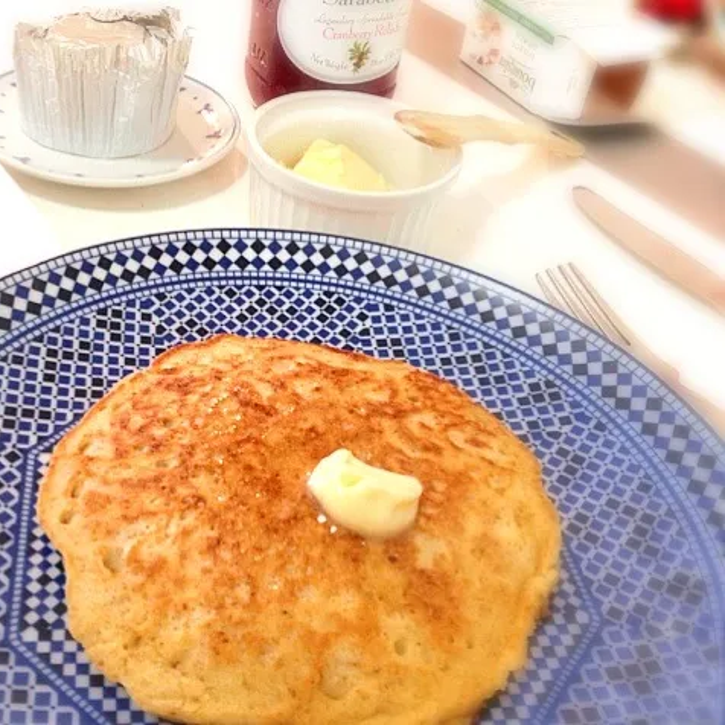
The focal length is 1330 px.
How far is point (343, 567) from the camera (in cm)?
37.5
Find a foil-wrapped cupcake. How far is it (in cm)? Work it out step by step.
Position in the image: (101, 79)
Opposite edges: (19, 96), (186, 64)
Apparent span = sqrt((186 - 19)^2 + (96 - 64)^2) = 170 px
True span: about 7.1 cm
Distance = focal length * true span / apparent span = 1330 * 7.1 / 170 = 55.5 cm
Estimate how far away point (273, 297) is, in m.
0.470
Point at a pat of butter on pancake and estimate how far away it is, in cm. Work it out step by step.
Position in the image: (364, 495)
Opposite edges: (311, 472), (415, 517)
Apparent span = sqrt((415 - 311)^2 + (517 - 472)^2) = 113 px
True span: about 3.2 cm
Distance = focal length * true span / apparent span = 1330 * 3.2 / 113 = 37.7 cm
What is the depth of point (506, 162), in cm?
59.8
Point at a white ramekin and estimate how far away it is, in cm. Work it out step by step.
Position in the image: (341, 204)
Opposite edges: (247, 142), (440, 195)
Apparent span = sqrt((440 - 247)^2 + (195 - 142)^2) = 200 px
True span: about 7.8 cm
Distance = focal length * true span / apparent span = 1330 * 7.8 / 200 = 51.9 cm
